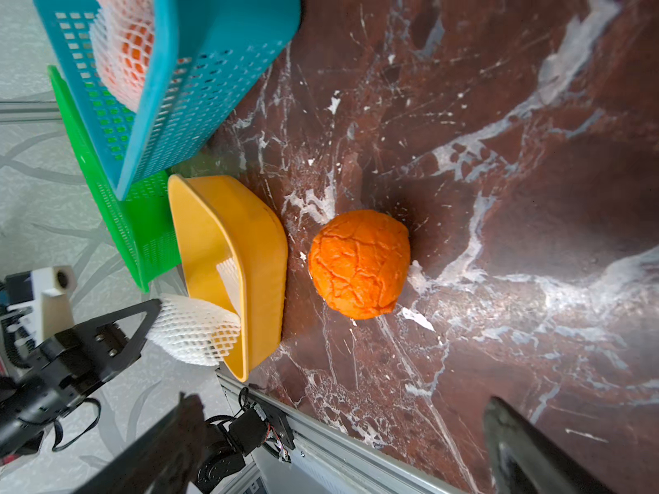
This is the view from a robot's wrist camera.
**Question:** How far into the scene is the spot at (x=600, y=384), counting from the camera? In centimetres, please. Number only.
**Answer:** 13.3

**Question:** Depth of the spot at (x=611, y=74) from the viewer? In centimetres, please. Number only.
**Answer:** 10.0

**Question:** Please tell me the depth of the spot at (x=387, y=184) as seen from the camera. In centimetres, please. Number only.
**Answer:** 18.8

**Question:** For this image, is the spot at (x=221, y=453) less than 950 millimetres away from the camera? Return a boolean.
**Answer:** True

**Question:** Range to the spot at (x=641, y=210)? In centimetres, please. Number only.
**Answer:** 10.5

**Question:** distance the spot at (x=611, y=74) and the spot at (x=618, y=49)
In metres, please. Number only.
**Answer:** 0.007

